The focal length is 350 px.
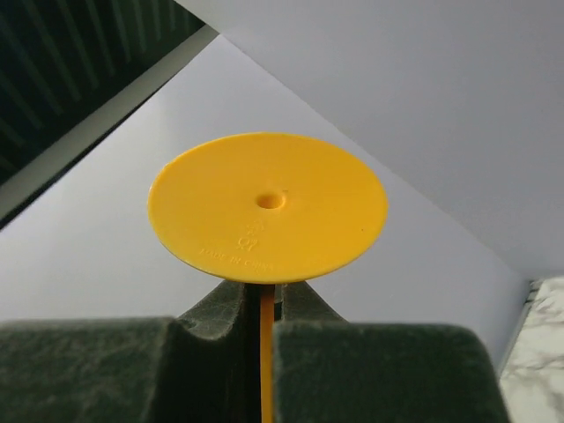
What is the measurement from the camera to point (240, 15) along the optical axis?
70.7 centimetres

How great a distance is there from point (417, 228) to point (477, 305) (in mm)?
218

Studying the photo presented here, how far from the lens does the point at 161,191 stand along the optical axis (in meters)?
0.104

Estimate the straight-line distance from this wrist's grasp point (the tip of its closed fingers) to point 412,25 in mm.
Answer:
510

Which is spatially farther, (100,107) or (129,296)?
(100,107)

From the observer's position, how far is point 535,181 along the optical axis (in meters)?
0.596

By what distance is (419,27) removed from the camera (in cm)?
50.8

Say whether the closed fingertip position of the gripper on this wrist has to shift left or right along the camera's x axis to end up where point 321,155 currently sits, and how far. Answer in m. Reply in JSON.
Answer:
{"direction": "right", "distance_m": 0.019}

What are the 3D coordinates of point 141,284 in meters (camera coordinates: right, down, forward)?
(-0.259, 0.127, 0.622)

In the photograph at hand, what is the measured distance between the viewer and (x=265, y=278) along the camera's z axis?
8.8 centimetres

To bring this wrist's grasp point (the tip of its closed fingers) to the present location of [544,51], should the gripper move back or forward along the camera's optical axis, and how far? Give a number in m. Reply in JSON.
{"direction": "forward", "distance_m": 0.287}

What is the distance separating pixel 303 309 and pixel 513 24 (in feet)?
1.715

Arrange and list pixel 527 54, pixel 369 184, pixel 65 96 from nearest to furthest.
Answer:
pixel 369 184 < pixel 527 54 < pixel 65 96

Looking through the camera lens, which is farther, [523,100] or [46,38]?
[46,38]

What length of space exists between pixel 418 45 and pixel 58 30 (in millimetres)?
2210

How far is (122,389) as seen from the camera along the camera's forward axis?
0.030m

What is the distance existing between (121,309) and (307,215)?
60.6 cm

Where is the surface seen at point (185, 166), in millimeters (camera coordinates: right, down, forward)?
(-33, -16, 115)

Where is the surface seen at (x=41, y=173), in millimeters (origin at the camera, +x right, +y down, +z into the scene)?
(-1585, -267, 2228)

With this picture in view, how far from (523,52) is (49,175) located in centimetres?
257.1

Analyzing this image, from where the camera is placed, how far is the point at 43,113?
2189 mm

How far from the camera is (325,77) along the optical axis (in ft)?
2.308

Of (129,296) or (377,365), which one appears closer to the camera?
(377,365)

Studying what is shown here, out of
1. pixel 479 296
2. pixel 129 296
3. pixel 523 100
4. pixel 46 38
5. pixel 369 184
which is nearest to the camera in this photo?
pixel 369 184

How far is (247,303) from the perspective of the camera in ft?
0.299

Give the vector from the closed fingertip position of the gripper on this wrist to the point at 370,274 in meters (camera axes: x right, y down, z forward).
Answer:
(0.188, 0.109, 0.583)

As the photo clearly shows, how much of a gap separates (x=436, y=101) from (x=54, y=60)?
7.542ft
